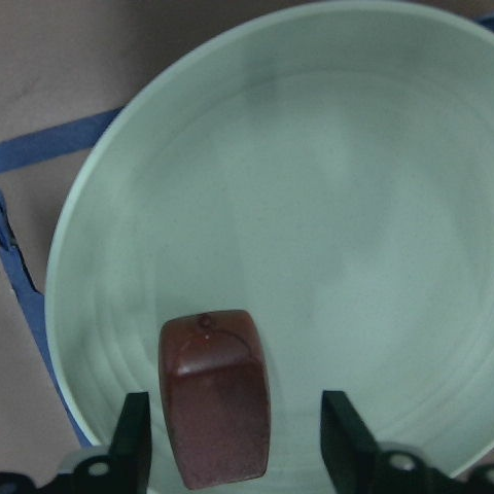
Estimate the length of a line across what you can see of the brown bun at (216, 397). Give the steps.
Physical size ≈ 3.4 cm
Opposite edges: (162, 408), (268, 388)
Apparent size = √((268 − 162)² + (408 − 388)²) = 108 px
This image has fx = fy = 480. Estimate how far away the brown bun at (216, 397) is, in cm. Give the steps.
Depth = focal length × physical size ÷ apparent size = 480 × 3.4 ÷ 108 = 15.1 cm
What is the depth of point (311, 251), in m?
0.18
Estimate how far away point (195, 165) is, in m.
0.16
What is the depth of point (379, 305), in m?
0.19
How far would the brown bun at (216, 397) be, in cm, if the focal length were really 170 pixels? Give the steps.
Depth = focal length × physical size ÷ apparent size = 170 × 3.4 ÷ 108 = 5.4 cm
